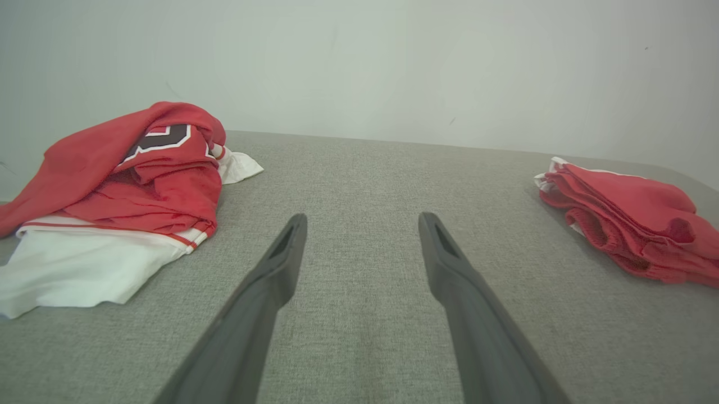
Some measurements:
What's the camera depth reading for the surface at (x=192, y=369)? Use a full sentence.
Answer:
Seen from the camera, the surface at (x=192, y=369) lies at a depth of 2.1 in.
How far back from the lens is the surface at (x=586, y=301)? Use a full sentence.
Answer:
The distance between the lens and the surface at (x=586, y=301) is 8.1 in.
distance from camera to the surface at (x=174, y=298)? Tell me briefly.
Answer:
The depth of the surface at (x=174, y=298) is 7.0 in.
Is the camera more than 20 in away from the surface at (x=637, y=179)?
Answer:
no
Could you work out the distance between the surface at (x=192, y=369) and the surface at (x=586, y=301)? Use a full sentence.
Answer:
The actual distance between the surface at (x=192, y=369) and the surface at (x=586, y=301) is close to 10.4 in.
What's the spatial distance between the surface at (x=390, y=212) and the surface at (x=638, y=120)? Use a full sentence.
Answer:
The straight-line distance between the surface at (x=390, y=212) and the surface at (x=638, y=120) is 30.3 in.
